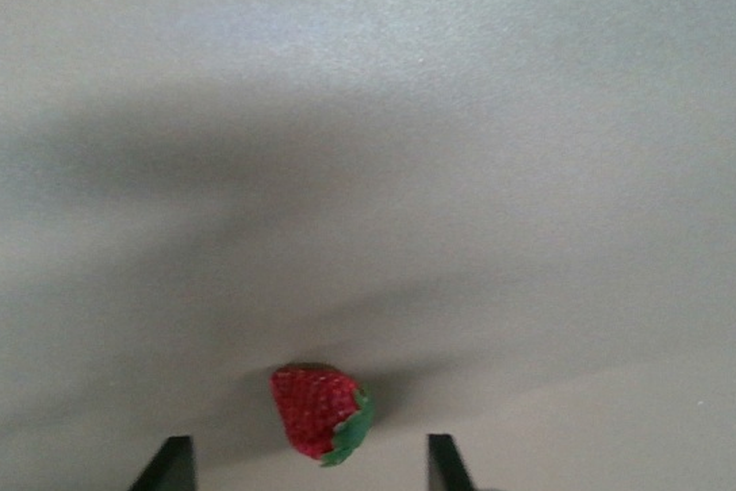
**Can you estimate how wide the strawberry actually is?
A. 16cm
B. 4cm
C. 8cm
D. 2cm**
B

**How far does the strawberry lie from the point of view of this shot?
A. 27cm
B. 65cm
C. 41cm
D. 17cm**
D

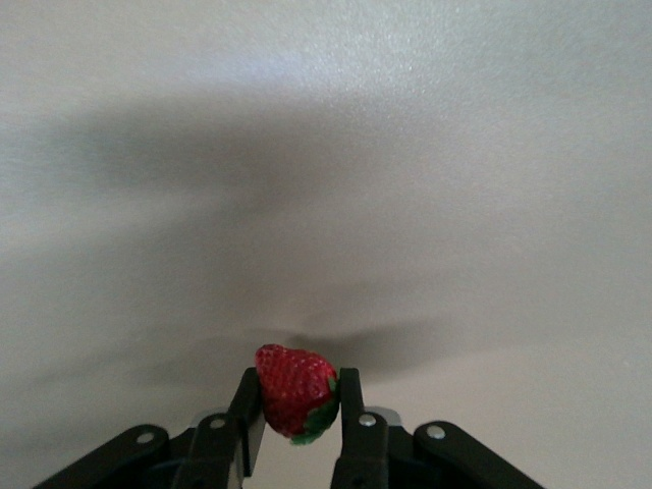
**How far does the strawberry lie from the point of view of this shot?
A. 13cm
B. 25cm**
A

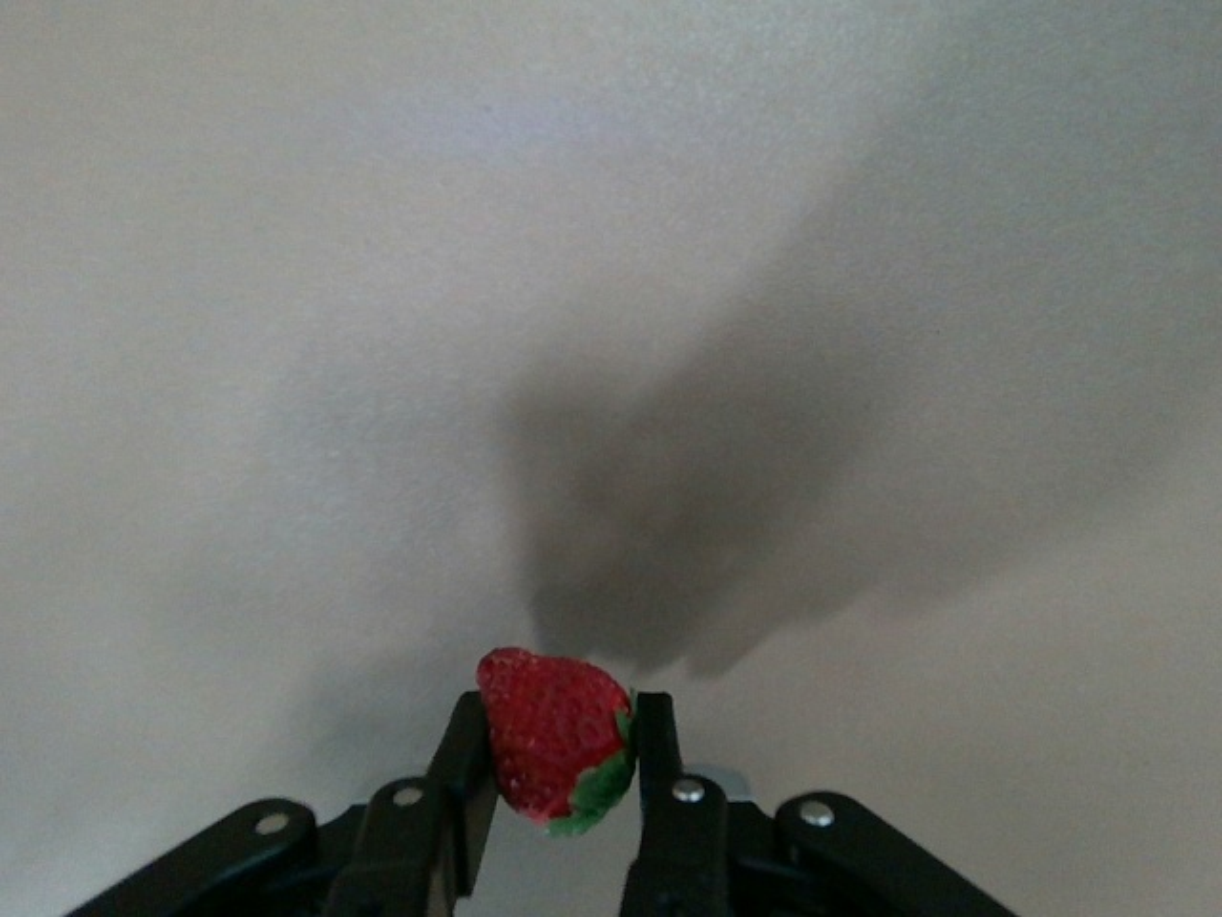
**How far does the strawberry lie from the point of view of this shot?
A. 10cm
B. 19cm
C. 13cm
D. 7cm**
C

